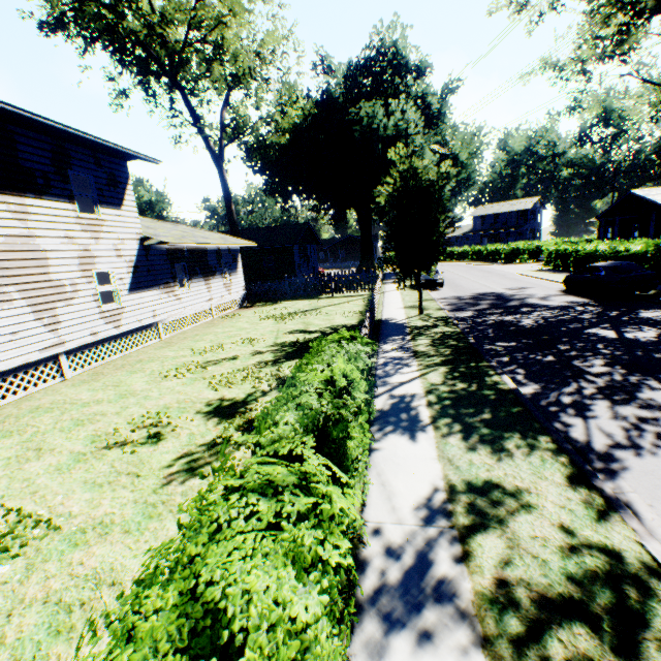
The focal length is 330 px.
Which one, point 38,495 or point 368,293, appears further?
point 368,293

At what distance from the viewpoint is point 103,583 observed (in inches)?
151

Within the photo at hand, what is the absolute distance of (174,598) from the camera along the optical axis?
191 cm

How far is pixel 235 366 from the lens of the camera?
11250 millimetres

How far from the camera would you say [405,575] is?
3498mm

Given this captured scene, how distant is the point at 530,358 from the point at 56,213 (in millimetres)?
15910

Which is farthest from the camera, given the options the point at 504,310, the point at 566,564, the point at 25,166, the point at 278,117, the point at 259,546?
the point at 278,117

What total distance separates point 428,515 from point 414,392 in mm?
3729

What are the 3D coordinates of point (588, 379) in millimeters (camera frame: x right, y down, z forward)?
(6155, 1172, 7895)

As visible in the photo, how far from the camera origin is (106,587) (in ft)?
12.4

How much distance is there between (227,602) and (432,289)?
2559cm

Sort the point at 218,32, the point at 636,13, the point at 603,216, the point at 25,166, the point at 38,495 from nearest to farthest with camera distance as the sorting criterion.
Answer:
1. the point at 38,495
2. the point at 25,166
3. the point at 636,13
4. the point at 218,32
5. the point at 603,216

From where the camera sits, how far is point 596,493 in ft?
14.3

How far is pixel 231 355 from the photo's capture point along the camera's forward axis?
41.1ft

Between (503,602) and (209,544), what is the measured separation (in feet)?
9.59

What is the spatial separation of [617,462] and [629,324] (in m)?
9.54

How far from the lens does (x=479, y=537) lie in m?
3.86

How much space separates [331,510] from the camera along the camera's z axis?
2375mm

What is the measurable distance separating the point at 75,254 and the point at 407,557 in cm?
1393

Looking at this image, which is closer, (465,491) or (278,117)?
(465,491)

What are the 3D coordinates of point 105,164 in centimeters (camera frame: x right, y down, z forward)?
(-904, -667, 1330)

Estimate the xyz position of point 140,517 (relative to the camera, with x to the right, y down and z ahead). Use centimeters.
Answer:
(-274, 271, 478)

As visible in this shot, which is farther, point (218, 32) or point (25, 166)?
point (218, 32)
